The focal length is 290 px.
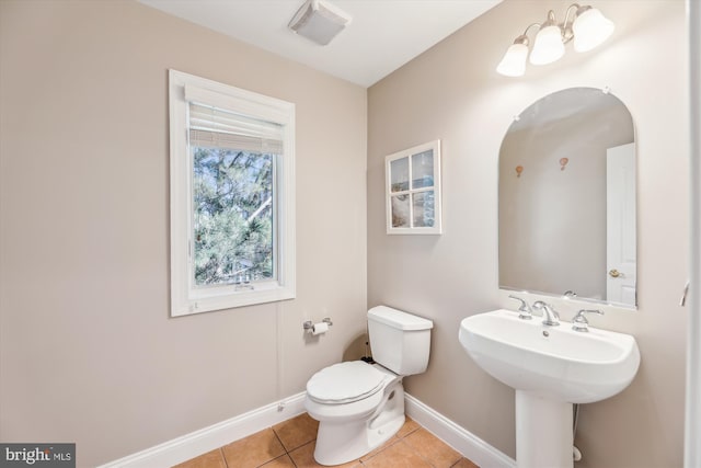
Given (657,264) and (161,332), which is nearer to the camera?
(657,264)

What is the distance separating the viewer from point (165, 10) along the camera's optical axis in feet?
5.04

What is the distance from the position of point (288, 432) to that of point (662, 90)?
2476 mm

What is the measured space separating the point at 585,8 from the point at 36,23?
230 centimetres

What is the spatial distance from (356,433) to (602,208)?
1658mm

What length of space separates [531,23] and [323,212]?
1553 mm

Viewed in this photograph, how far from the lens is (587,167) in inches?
48.6

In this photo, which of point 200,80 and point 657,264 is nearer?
point 657,264

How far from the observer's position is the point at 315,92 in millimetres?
2090

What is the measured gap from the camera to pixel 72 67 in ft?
4.39

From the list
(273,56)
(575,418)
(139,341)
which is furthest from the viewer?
(273,56)

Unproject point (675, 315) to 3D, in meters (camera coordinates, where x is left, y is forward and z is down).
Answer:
(-1.15, 1.02, 0.29)

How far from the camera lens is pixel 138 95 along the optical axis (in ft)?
4.86

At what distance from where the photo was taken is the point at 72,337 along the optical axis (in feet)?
4.39

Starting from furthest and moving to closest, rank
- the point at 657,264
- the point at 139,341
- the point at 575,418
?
the point at 139,341 → the point at 575,418 → the point at 657,264

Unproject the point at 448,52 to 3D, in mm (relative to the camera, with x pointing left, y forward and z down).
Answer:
(-593, 1733, -1101)

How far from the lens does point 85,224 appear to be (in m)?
1.37

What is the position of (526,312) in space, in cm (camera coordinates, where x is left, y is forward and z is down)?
(-82, 134, 37)

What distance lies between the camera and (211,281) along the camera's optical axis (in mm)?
1797

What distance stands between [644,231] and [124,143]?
2.33 meters

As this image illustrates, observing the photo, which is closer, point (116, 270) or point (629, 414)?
point (629, 414)

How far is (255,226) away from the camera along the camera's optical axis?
1.93 metres

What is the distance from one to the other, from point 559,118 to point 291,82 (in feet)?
5.26
